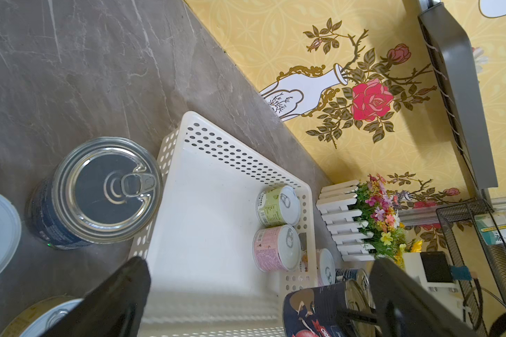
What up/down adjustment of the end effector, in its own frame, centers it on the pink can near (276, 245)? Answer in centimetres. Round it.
down: 27

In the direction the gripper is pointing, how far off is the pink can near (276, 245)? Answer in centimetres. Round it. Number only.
24

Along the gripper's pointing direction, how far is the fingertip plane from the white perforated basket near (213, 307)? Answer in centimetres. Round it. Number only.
14

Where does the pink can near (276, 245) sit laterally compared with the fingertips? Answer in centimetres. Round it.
right: 4

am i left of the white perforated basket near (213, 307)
No.

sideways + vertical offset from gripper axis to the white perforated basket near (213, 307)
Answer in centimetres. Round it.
left: 6, then down: 29

